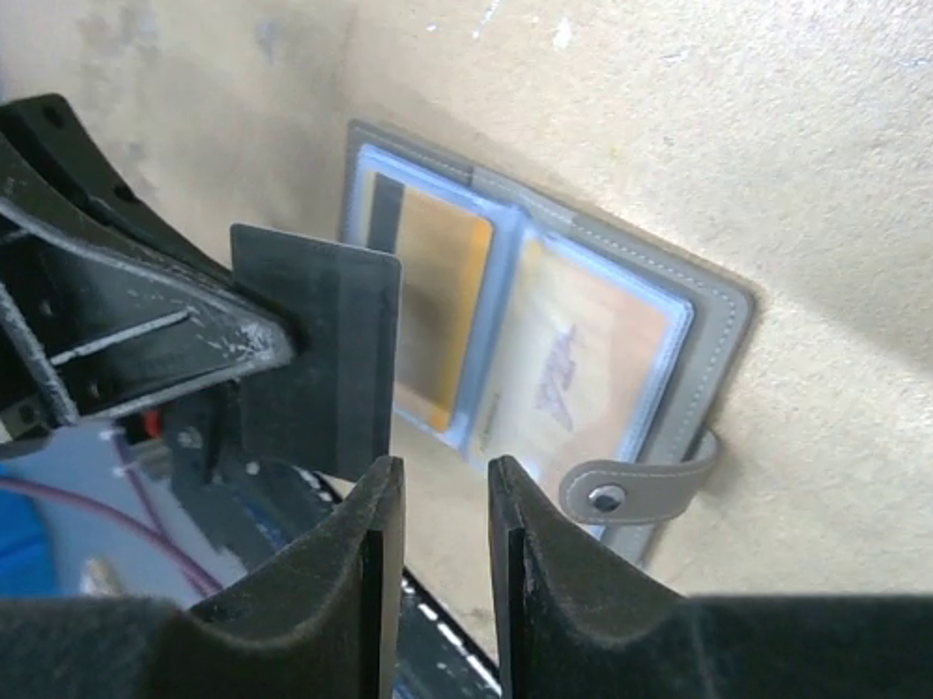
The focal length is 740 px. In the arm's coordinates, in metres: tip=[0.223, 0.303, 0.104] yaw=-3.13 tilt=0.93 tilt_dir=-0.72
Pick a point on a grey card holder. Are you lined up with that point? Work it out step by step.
Grey card holder: pixel (619, 494)
Where the gripper would land, going straight down: (656, 379)
Gap right in the image: about 0.007 m (measured parallel to the ground, though from here the point appears left of the landing spot)
Gap up in the image: about -0.023 m
Image right, in the arm's axes = (cos(yaw), sin(yaw)) = (cos(-3.13), sin(-3.13)) = (-1.000, -0.012)
Image up, in the arm's axes = (-sin(yaw), cos(yaw)) = (0.012, -1.000)
Move = gap right * image right + gap up * image up = 0.007 * (-1.000, -0.012) + (-0.023) * (0.012, -1.000) = (-0.007, 0.023) m
New position = tip + move = (0.223, 0.303) + (-0.007, 0.023) = (0.216, 0.326) m
Distance to move = sqrt((-0.007)^2 + 0.023^2) = 0.024 m
Lined up (within 0.02 m)? 0.024 >= 0.02, so no
